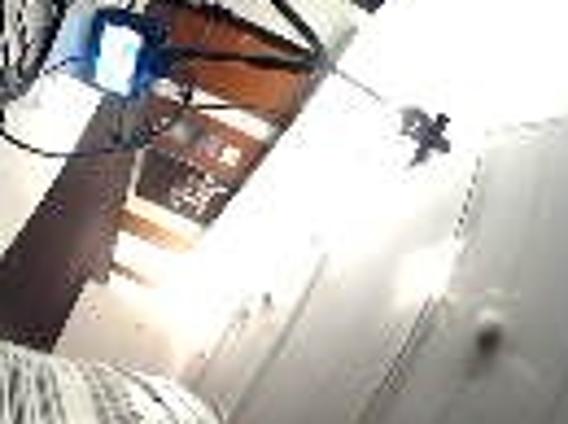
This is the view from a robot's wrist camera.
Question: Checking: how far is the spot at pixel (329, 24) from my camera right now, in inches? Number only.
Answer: 119.3

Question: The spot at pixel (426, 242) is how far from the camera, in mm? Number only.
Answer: 1855

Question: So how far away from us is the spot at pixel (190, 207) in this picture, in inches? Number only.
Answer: 193.5

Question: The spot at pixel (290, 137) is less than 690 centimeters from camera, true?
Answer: yes

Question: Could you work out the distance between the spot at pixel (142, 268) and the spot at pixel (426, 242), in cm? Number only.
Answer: 447.4

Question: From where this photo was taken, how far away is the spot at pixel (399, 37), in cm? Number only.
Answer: 287.9

